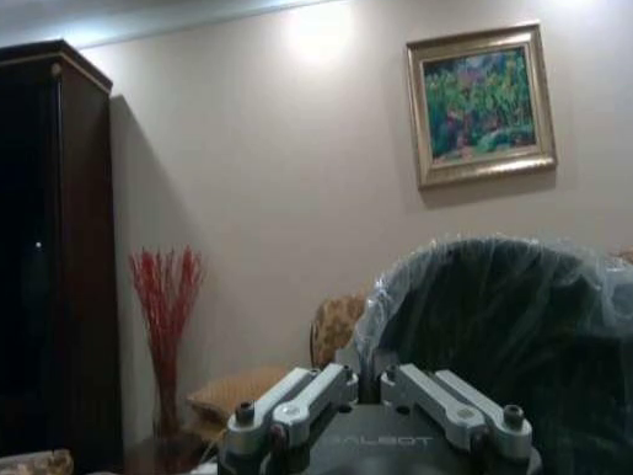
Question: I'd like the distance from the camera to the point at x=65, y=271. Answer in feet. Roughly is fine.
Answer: From where the picture was taken, the point at x=65, y=271 is about 7 ft away.

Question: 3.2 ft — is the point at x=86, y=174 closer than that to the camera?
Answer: no

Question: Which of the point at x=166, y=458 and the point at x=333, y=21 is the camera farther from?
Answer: Between the point at x=333, y=21 and the point at x=166, y=458, the one that lies farther from the camera is the point at x=333, y=21.

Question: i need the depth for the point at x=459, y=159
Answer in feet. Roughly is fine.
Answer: Measured from the camera, the point at x=459, y=159 is 8 ft away.

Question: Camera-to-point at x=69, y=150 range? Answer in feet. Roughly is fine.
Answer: In camera coordinates, the point at x=69, y=150 has a depth of 7 ft.

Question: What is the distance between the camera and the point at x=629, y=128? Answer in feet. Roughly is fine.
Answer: The depth of the point at x=629, y=128 is 7 ft.

